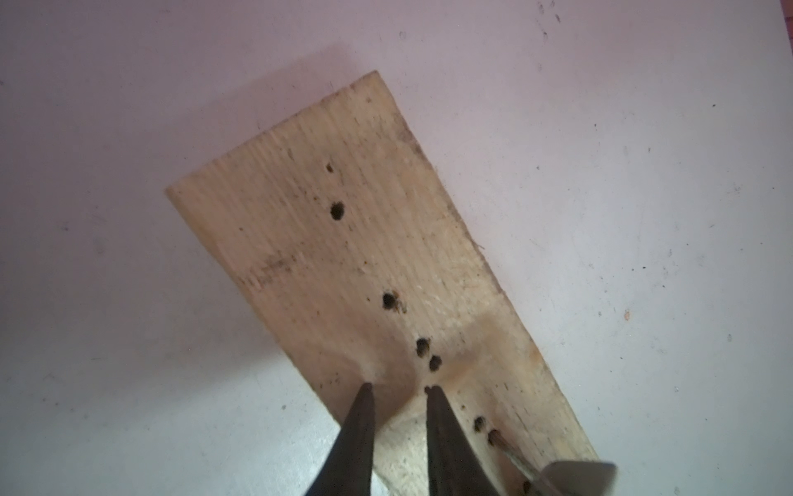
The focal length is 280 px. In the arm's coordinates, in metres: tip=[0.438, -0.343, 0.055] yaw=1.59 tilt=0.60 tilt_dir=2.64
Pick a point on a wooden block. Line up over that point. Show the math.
Wooden block: at (312, 257)
Going straight down, the gripper lands at: (393, 393)
Offset right in the picture ≈ -0.028 m
Offset up in the picture ≈ 0.047 m
Picture right, in the arm's axes = (cos(yaw), sin(yaw)) = (cos(1.59), sin(1.59)) = (-0.019, 1.000)
Picture up, in the arm's axes = (-sin(yaw), cos(yaw)) = (-1.000, -0.019)
Move = offset right * picture right + offset up * picture up = -0.028 * (-0.019, 1.000) + 0.047 * (-1.000, -0.019) = (-0.046, -0.029) m
New position = tip + move = (0.438, -0.343) + (-0.046, -0.029) = (0.392, -0.372) m
Distance to move = sqrt((-0.046)^2 + (-0.029)^2) = 0.054 m
Lined up already (within 0.02 m)? 0.054 >= 0.02, so no
